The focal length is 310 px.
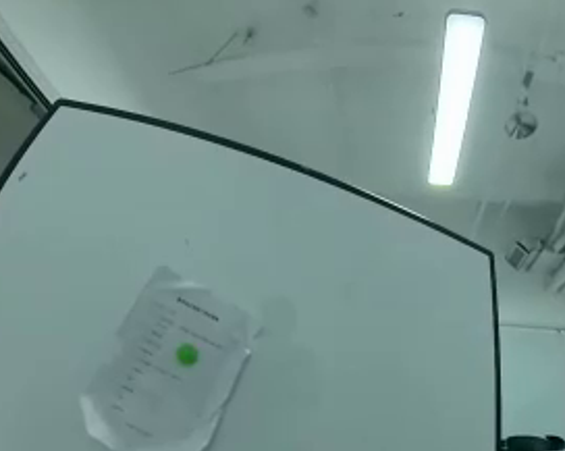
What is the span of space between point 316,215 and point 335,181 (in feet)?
0.404

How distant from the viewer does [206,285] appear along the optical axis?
1.829 feet

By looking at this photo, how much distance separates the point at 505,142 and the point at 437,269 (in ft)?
8.788

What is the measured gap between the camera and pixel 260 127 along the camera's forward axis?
11.184 ft

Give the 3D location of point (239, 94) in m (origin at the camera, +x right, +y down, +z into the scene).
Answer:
(-0.424, -1.244, 3.162)

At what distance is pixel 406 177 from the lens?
3.399 metres

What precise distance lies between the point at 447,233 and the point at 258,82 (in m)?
2.665

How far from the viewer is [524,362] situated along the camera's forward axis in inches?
97.59

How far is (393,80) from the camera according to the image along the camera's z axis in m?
2.691

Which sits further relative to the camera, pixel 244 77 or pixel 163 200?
pixel 244 77

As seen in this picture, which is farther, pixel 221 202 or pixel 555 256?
pixel 555 256

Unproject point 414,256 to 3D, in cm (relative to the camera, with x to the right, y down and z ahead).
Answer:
(31.7, 6.4, 72.5)

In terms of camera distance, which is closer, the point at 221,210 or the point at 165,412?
the point at 165,412

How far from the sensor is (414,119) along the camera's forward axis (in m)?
2.879

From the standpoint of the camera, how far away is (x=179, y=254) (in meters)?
0.581

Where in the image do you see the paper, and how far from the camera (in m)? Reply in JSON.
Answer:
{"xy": [171, 366], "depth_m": 0.467}

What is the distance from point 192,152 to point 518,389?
11.611 ft

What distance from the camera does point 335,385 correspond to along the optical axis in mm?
502
